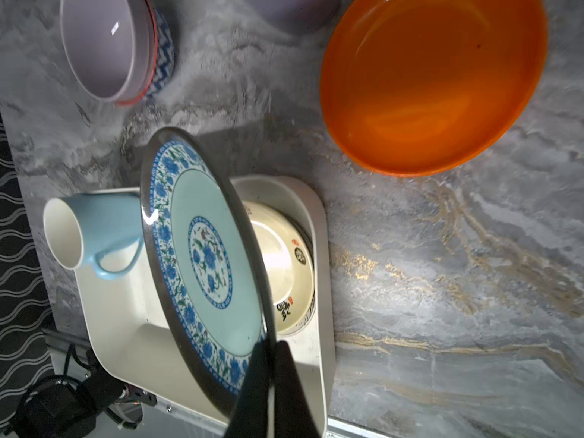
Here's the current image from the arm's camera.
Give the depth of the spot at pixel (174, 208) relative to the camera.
About 15.6 cm
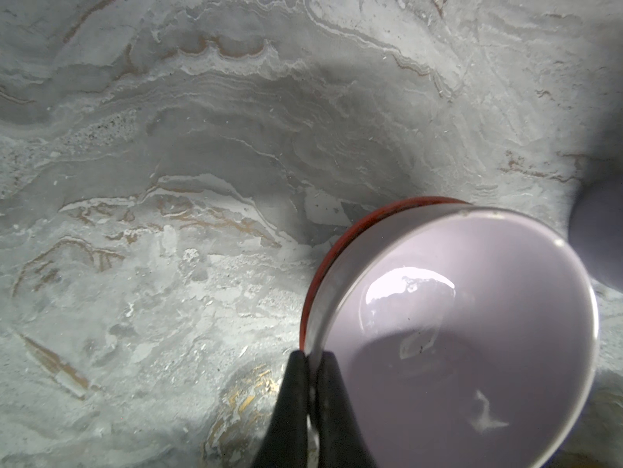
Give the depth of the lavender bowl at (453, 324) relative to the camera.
About 14.1 cm
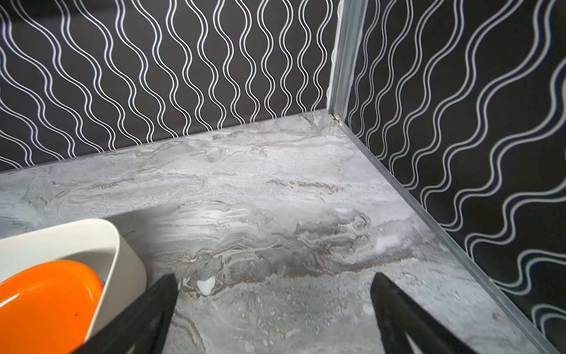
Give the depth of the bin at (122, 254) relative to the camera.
About 19.0 cm
